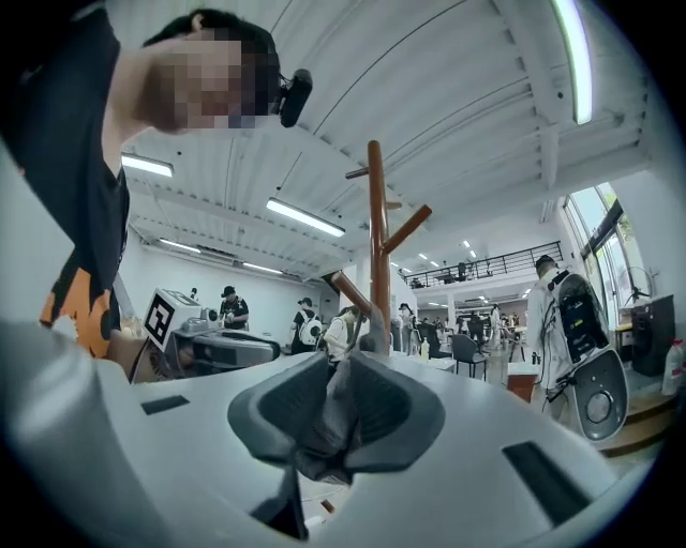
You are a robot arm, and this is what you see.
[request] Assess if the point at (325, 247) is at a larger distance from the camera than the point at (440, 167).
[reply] yes
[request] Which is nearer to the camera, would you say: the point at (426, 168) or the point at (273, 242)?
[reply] the point at (426, 168)
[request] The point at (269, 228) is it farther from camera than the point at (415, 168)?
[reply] yes
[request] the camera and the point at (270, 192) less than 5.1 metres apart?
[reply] yes
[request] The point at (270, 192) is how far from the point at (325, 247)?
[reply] 1.71 metres
